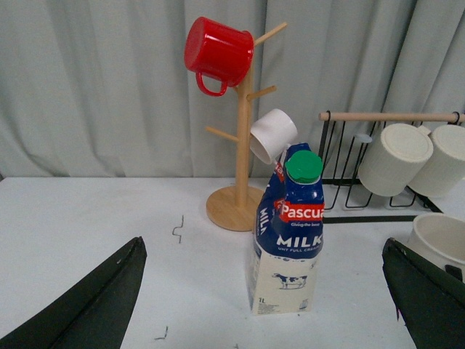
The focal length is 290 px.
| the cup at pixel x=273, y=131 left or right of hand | Right. |
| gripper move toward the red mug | Left: 0.025 m, up: 0.028 m and forward: 0.306 m. |
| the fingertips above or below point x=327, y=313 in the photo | Above. |
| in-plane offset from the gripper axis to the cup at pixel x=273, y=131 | Right: 0.056 m and down: 0.095 m. |
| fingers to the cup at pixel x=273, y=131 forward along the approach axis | 0.360 m. |
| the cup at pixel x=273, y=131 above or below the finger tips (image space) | Above. |
